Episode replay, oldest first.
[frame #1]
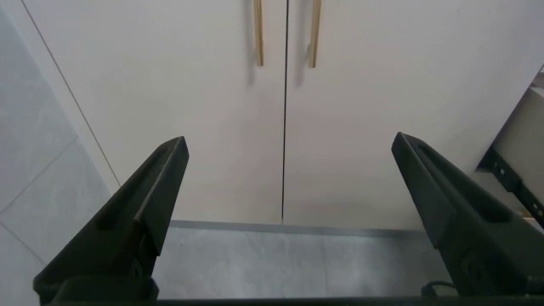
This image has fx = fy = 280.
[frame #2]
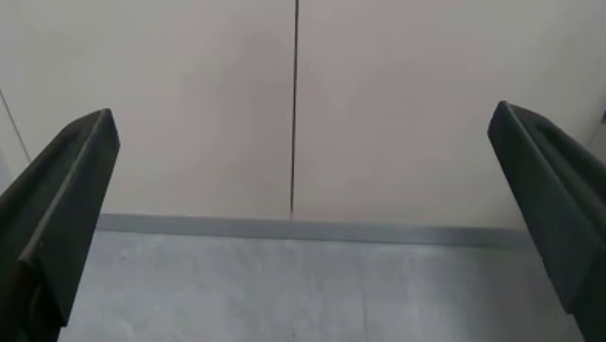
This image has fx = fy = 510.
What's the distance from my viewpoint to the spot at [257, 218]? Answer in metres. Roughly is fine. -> 0.89
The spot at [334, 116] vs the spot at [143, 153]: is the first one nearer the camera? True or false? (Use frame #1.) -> True.
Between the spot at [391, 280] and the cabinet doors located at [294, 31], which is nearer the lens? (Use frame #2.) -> cabinet doors located at [294, 31]
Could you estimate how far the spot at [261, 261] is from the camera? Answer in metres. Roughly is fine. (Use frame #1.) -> 0.84
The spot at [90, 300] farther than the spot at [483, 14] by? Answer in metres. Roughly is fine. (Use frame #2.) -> 0.27
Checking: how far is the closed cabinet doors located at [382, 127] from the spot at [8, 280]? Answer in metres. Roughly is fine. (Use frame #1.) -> 0.73
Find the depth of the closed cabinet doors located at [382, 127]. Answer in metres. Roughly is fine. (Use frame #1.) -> 0.55
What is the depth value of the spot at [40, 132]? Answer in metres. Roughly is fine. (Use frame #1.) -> 0.51
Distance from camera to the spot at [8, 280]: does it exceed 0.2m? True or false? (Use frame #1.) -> True.
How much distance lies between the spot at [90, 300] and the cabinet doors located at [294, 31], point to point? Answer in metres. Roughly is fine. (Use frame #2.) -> 0.61
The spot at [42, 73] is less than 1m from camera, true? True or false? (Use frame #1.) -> True.
